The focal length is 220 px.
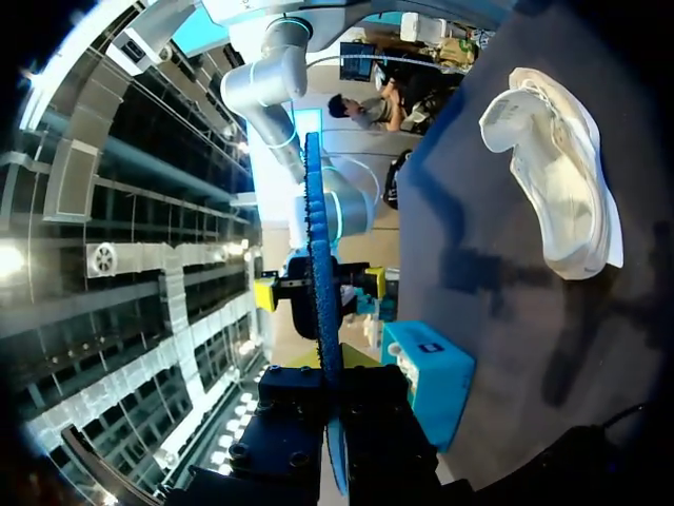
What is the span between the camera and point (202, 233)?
5554mm

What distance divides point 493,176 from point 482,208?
0.243 ft

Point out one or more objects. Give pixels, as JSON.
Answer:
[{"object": "insole", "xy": [318, 296]}, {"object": "shoe", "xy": [558, 179]}]

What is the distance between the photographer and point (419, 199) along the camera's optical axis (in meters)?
0.751

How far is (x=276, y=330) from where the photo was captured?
2.693m

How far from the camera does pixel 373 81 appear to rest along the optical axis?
2.001 meters

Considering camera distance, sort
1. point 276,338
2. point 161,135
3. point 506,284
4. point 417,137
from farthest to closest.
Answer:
point 161,135
point 276,338
point 417,137
point 506,284

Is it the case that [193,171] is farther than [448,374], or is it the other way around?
[193,171]

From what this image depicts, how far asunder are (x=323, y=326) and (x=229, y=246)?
23.677 feet

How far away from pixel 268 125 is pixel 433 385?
0.670 meters

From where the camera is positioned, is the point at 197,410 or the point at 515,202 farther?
the point at 197,410

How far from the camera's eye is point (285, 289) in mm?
259

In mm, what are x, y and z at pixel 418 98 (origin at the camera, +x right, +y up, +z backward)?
(644, 1232, -1308)

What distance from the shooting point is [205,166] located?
5.194 m

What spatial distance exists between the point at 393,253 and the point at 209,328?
5336mm

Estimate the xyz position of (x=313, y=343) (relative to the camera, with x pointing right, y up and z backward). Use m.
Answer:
(-0.279, -1.083, -2.701)

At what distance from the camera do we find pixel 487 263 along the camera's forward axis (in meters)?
0.372

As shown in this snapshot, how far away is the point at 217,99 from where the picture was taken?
181.02 inches
